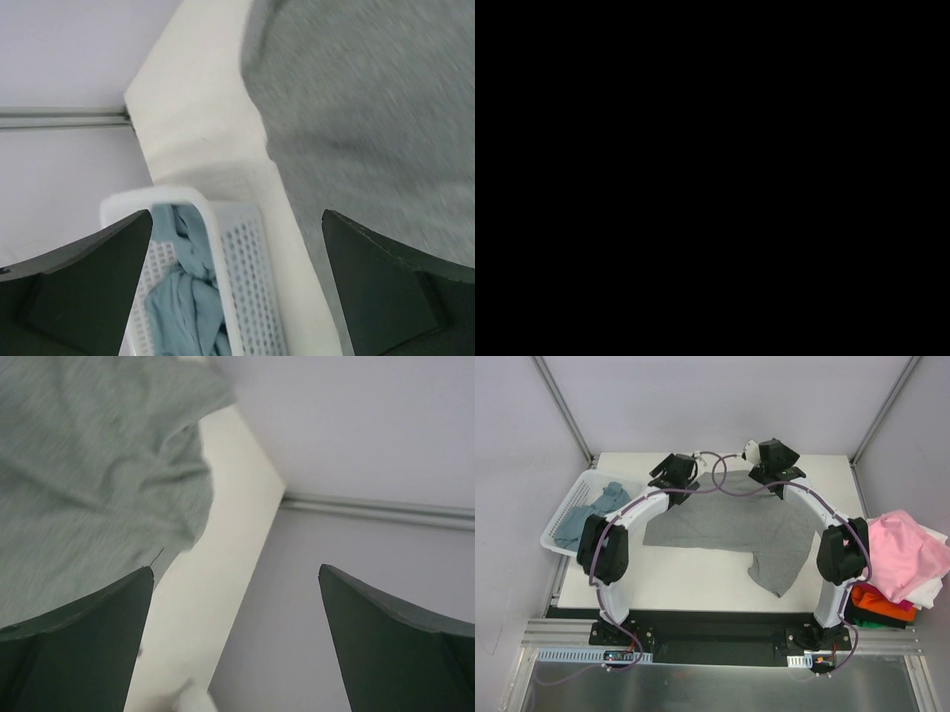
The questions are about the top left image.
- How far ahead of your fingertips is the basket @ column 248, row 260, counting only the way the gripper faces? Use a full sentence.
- Along the gripper's pointing direction, the basket @ column 248, row 260 lies ahead of the fingertips by 1.8 inches.
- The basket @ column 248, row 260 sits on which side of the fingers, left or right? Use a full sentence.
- In this image, the basket @ column 248, row 260 sits on the gripper's right.
